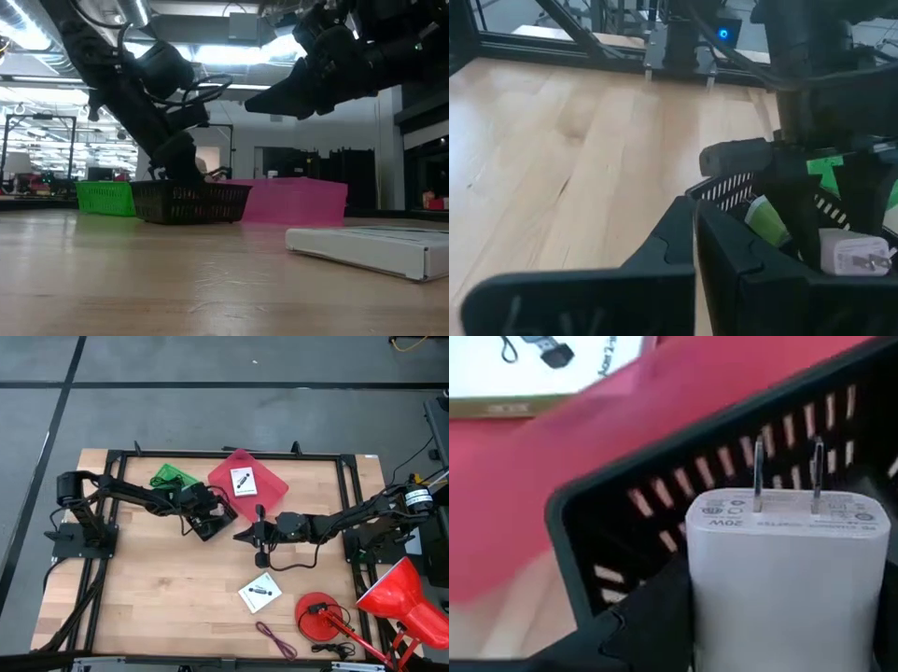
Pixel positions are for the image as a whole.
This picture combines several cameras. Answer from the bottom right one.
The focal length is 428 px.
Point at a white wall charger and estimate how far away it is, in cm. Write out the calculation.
Position in the image: (785, 585)
Edges: (689, 560), (882, 581)
Span in pixels = √((882 - 689)² + (581 - 560)²) = 194 px
True span ≈ 4.0 cm
Depth = focal length · true span / span in pixels = 428 · 4.0 / 194 = 8.8 cm
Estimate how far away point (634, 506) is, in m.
0.12
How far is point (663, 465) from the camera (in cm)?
11.5
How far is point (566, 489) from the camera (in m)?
0.11
